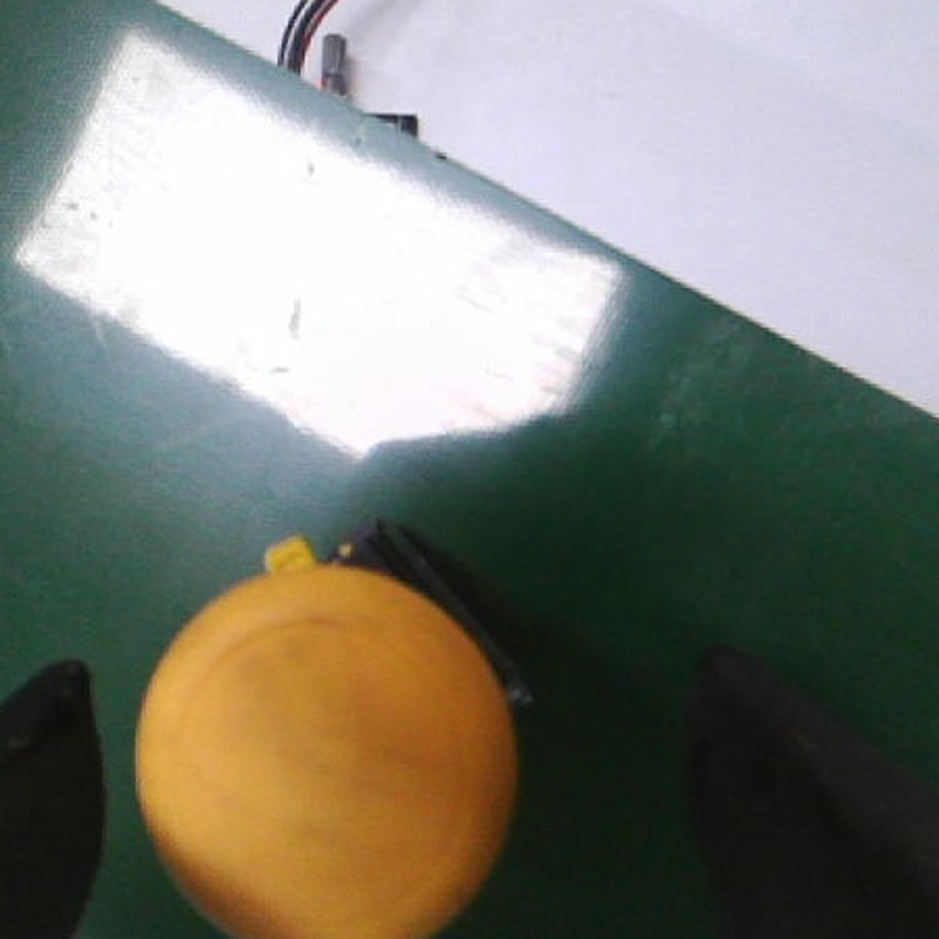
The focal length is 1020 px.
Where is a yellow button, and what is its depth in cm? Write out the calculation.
Position in the image: (328, 750)
Edges: (217, 599), (437, 929)
Span in pixels = sqrt((437 - 217)**2 + (929 - 599)**2) = 397 px
True span ~ 3.9 cm
Depth = focal length * true span / span in pixels = 1020 * 3.9 / 397 = 10.0 cm
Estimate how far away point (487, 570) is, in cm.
17.3
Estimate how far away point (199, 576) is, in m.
0.176
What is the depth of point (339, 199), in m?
0.176
